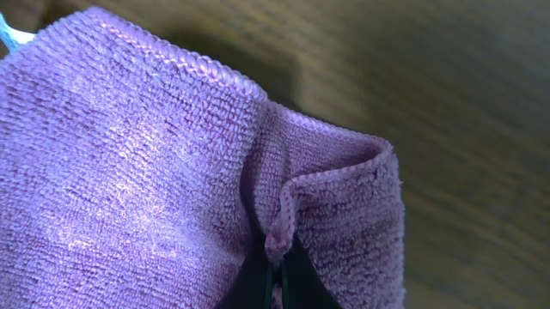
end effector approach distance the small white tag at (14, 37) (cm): 3
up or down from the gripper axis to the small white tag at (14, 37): up
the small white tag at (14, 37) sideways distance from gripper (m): 0.09 left
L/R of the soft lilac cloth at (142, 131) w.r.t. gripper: left
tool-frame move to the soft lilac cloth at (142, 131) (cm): 4 left; 4 up; 2 forward
